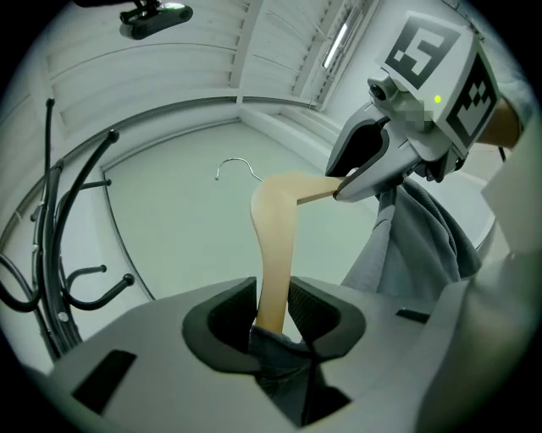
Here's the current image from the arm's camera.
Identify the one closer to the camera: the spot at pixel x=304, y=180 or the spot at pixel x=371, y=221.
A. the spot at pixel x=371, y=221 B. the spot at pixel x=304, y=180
B.
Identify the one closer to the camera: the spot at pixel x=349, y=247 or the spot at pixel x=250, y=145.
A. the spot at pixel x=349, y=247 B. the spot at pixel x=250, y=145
A.
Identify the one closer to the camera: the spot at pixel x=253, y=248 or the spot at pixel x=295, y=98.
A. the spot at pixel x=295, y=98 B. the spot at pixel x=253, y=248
B.
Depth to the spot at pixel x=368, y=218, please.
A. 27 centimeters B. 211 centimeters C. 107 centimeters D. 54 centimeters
C.
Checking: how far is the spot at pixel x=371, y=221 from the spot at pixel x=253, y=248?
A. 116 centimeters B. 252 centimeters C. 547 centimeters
A.
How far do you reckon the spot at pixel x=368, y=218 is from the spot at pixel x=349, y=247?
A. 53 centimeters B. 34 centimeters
A.
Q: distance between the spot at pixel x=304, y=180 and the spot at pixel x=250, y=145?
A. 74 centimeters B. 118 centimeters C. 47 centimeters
B.
